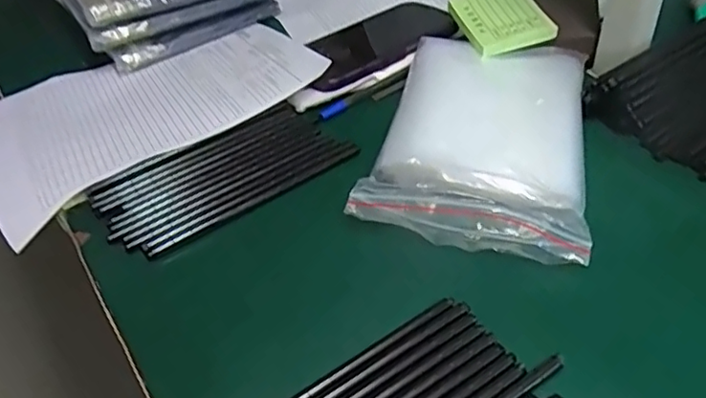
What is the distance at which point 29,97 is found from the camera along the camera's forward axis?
619 millimetres

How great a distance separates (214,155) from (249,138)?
34mm

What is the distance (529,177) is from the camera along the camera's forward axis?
398mm

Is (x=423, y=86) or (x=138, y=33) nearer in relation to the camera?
(x=423, y=86)

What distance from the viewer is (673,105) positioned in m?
0.47

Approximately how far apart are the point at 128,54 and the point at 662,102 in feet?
1.64

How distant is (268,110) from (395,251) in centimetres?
17.7

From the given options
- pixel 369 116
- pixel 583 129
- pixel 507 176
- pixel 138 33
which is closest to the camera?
pixel 507 176

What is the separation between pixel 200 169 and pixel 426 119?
177 mm

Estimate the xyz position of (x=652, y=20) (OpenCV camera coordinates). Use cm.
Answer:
(24.3, -14.4, 49.3)

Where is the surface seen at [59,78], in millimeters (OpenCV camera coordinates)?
(-303, -124, 630)

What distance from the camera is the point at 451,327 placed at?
0.35m

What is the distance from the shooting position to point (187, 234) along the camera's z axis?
429mm

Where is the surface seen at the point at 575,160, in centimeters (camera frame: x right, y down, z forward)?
(15.9, -2.8, 43.6)

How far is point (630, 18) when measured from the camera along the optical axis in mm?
485

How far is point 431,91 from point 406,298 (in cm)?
16.6

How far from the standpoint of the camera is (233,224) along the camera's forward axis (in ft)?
1.43

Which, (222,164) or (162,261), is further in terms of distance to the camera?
(222,164)

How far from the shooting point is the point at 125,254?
0.42 m

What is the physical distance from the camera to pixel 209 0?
65.7 cm

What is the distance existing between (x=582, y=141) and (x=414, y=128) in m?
0.12

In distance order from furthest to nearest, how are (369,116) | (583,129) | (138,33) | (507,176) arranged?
(138,33) → (369,116) → (583,129) → (507,176)

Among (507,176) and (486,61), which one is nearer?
(507,176)
